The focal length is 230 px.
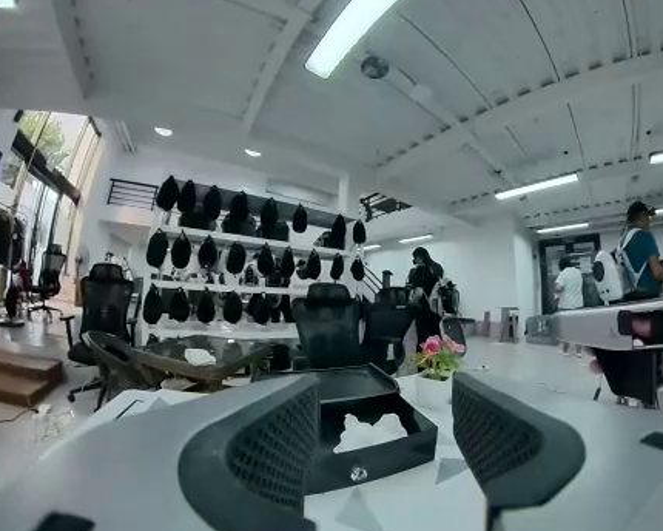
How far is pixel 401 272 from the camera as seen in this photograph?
228.01 inches

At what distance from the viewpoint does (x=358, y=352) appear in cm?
169.8

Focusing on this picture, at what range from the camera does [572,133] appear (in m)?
1.524

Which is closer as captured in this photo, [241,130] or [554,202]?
[241,130]

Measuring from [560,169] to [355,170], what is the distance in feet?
10.209

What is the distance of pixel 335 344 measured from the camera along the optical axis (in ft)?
5.401

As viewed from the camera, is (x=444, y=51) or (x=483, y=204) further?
(x=483, y=204)

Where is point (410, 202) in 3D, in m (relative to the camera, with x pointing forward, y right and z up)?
(3.723, 1.326, 1.078)

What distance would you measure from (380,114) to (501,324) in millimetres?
4353

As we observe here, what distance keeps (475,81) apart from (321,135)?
1844 millimetres

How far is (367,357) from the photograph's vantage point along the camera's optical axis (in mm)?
1836

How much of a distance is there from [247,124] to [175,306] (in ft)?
6.346

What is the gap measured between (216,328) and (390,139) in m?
2.726

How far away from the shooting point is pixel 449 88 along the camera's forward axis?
63.91 inches

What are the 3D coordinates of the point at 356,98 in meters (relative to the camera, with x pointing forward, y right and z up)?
(1.998, 0.180, 1.649)

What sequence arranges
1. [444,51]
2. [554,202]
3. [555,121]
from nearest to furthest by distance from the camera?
[444,51]
[555,121]
[554,202]

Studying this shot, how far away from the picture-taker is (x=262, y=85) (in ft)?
5.849

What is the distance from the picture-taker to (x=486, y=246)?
4.070 metres

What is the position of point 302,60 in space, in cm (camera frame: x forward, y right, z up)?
(163.2, -33.1, 171.6)

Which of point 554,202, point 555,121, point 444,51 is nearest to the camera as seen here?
point 444,51

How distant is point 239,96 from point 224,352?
7.825 feet

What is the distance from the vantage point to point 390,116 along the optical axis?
2.187 m

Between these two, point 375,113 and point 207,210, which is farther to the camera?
point 375,113
